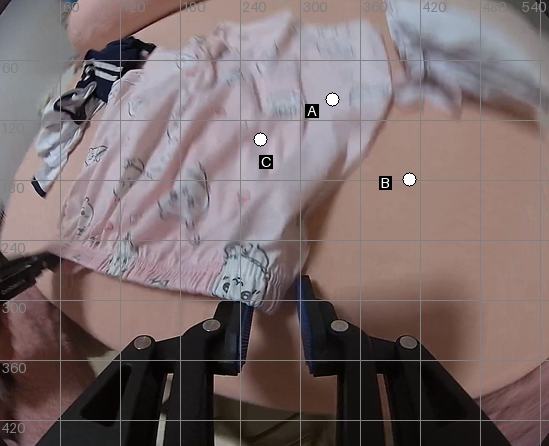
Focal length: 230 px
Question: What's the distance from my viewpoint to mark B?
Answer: Approximately 12.4 cm

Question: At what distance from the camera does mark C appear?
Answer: Approximately 15.5 cm

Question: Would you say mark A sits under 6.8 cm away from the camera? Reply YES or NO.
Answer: NO

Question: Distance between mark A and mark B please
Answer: Approximately 8.2 cm

